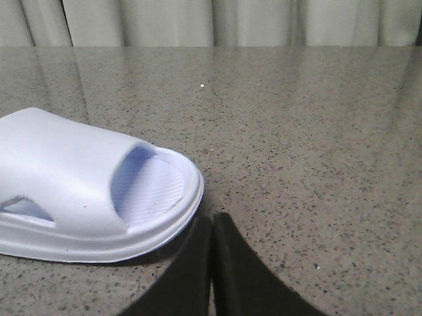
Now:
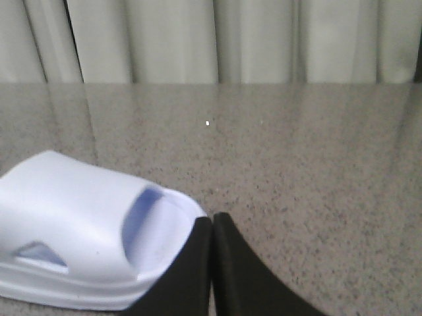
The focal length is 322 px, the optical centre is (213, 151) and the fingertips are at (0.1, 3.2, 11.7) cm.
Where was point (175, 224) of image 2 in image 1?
[169, 181]
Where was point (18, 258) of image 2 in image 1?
[1, 212]
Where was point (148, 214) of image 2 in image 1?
[139, 171]
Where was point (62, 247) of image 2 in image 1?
[48, 202]
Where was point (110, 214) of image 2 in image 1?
[98, 170]
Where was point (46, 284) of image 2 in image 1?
[32, 239]
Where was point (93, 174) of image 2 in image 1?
[80, 131]
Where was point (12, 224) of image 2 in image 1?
out of view
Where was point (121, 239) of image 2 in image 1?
[110, 194]
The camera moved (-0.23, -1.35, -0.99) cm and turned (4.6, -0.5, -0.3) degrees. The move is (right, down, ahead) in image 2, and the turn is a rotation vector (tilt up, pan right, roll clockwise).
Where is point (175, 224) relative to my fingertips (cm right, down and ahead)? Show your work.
In image 1: (169, 181)
Lens distortion: small
Without the rotation = (169, 181) rotated by (-4.6, 0.5, 0.3) degrees = (171, 207)
Parallax in y = 207 - 224 = -17 px
Pixels from centre = 207 - 151 = 56 px
Depth = (focal length × move down - pixels from centre × move ahead) / parallax = (322 × (-1.35) - 56 × (-0.99)) / (-17) = (-434.7 - (-55.44)) / (-17) = -379.26 / (-17) = 22.3 cm
Right of the camera = (x - centre x) × depth / focal length = (175 - 213) × 22.3 / 322 = -2.6 cm
Down from the camera = (y - centre y) × depth / focal length = (224 - 151) × 22.3 / 322 = 5.1 cm
From the fingertips = (right, down, depth) - fingertips = (-2.6, 5.1, 22.3) - (0.1, 3.2, 11.7) = (-2.7, 1.9, 10.6) cm
Between the fingers? no
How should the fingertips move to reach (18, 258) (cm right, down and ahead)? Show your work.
In image 1: (1, 212)
Lens distortion: small
Without the rotation = (1, 212) rotated by (-4.6, 0.5, 0.3) degrees = (1, 238)
Parallax in y = 238 - 258 = -20 px
Pixels from centre = 238 - 151 = 87 px
Depth = (focal length × move down - pixels from centre × move ahead) / parallax = (322 × (-1.35) - 87 × (-0.99)) / (-20) = (-434.7 - (-86.13)) / (-20) = -348.57 / (-20) = 17.4 cm
Right of the camera ≈ -10.4 cm
Down from the camera ≈ 5.7 cm
From the fingertips = (right, down, depth) - fingertips = (-10.4, 5.7, 17.4) - (0.1, 3.2, 11.7) = (-10.5, 2.5, 5.7) cm
Between the fingers? no
